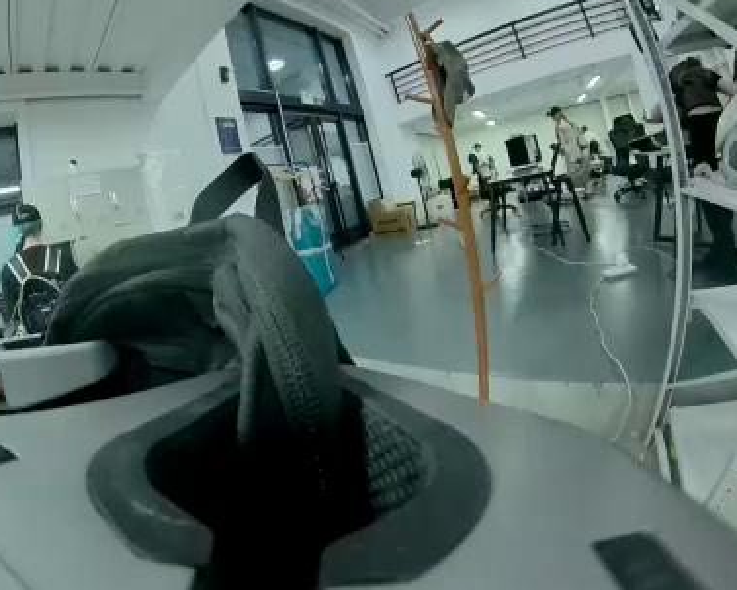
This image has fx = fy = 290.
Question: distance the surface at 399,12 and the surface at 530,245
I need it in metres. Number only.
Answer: 5.803

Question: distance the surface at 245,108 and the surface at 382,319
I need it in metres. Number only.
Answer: 3.216

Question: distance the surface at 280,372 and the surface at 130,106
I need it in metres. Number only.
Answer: 3.245

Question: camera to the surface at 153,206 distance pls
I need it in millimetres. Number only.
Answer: 1871

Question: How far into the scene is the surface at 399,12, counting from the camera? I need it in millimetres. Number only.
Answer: 4693

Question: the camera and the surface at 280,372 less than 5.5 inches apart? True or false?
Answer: True

